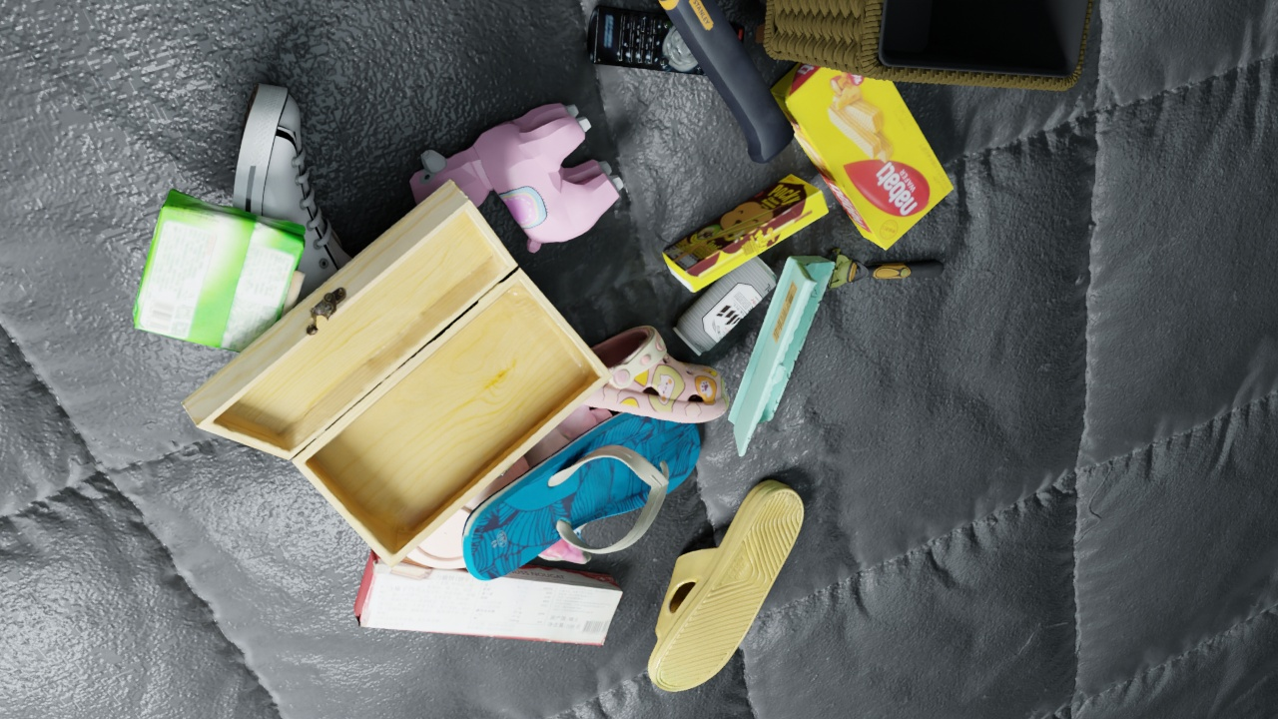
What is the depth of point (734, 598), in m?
1.000
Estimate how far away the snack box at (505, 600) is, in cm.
96.1
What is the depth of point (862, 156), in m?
0.843
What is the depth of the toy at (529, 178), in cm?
76.1
